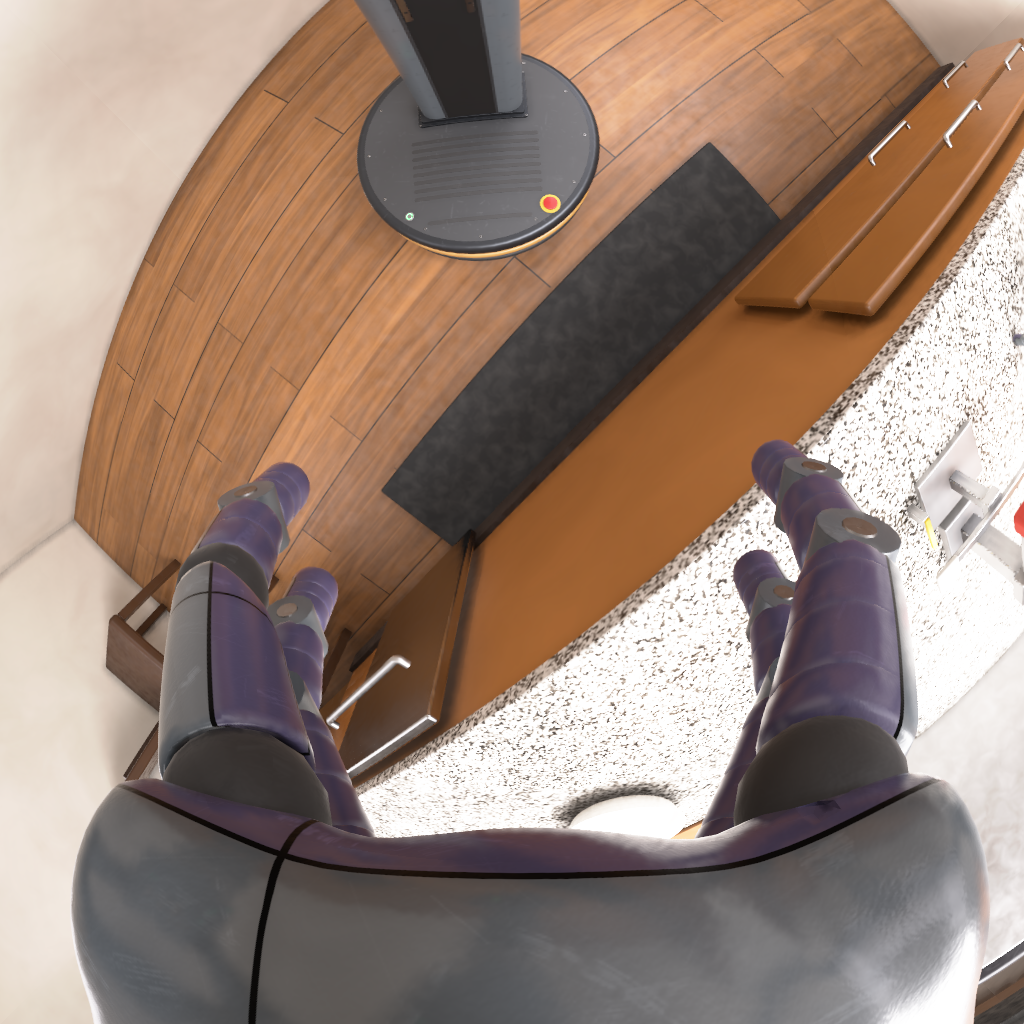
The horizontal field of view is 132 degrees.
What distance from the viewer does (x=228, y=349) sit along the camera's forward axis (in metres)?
1.255

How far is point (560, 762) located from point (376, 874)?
80.5 cm

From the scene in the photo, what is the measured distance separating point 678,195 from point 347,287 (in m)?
1.032

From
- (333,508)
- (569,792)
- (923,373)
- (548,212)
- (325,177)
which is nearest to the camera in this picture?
(923,373)

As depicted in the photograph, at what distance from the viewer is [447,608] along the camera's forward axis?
1081 mm

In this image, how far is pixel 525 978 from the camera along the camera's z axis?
1.5 cm

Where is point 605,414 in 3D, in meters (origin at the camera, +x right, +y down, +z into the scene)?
(0.264, -0.275, 1.219)

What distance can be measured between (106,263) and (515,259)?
4.741 feet

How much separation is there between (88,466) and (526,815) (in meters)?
2.342

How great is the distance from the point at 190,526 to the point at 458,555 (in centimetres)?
124.2

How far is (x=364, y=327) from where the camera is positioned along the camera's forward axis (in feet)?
4.056

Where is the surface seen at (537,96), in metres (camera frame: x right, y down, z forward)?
(0.060, -0.983, 0.730)

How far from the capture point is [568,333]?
1219 mm

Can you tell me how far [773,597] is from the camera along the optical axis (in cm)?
12.6

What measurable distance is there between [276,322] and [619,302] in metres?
1.079

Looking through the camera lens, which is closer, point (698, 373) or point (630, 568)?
point (630, 568)

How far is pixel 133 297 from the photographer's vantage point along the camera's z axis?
3.746ft

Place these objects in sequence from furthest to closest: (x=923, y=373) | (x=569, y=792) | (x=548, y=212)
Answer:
(x=548, y=212), (x=569, y=792), (x=923, y=373)

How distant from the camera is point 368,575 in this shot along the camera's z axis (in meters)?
1.627

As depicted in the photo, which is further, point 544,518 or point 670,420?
point 544,518

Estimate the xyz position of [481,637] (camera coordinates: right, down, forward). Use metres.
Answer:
(-0.066, 0.270, 0.933)

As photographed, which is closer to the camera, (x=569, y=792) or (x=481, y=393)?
(x=569, y=792)

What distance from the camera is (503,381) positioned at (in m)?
1.288
